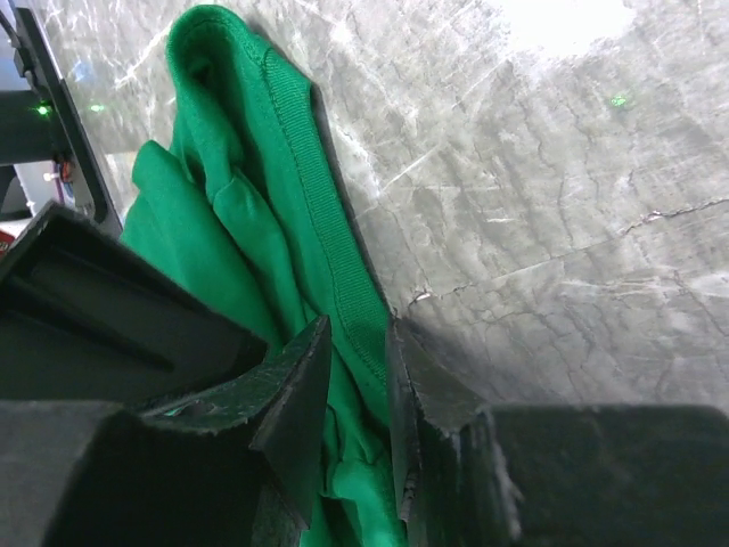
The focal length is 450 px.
Relative to the gripper, the green cloth at pixel 236,213 is on the left.
The forward offset of the green cloth at pixel 236,213 from the gripper's fingertips along the gripper's axis is 4.8 cm.
